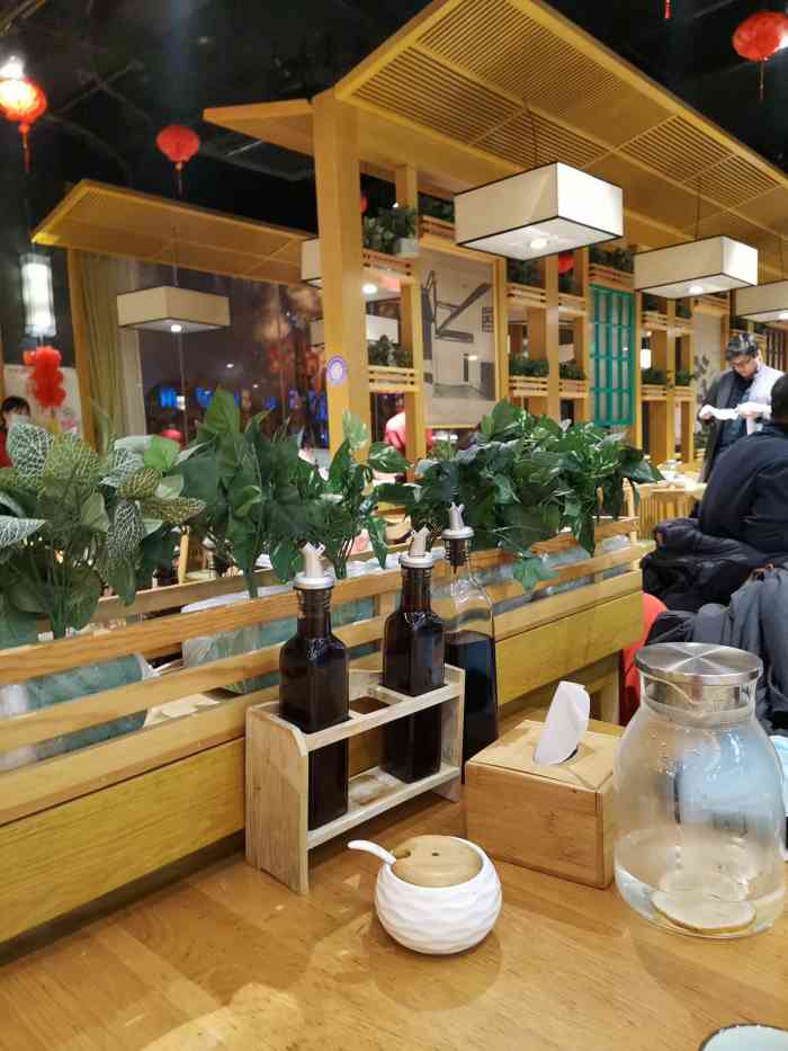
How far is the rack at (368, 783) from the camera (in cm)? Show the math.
Edge pixels: (248, 862), (463, 675)
Real size ≈ 28.2 cm
Size in pixels = √((463 - 248)² + (862 - 675)²) = 285 px
Focal length ≈ 790 px
Distance = focal length × real size / size in pixels = 790 × 28.2 / 285 = 78.2 cm
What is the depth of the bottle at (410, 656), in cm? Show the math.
Edge pixels: (413, 536), (413, 782)
Real size ≈ 25.3 cm
Size in pixels = 782 - 536 = 246 px
Distance = focal length × real size / size in pixels = 790 × 25.3 / 246 = 81.2 cm
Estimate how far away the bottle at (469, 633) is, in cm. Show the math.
Edge pixels: (449, 508), (493, 741)
Real size ≈ 28.3 cm
Size in pixels = √((493 - 449)² + (741 - 508)²) = 237 px
Distance = focal length × real size / size in pixels = 790 × 28.3 / 237 = 94.3 cm
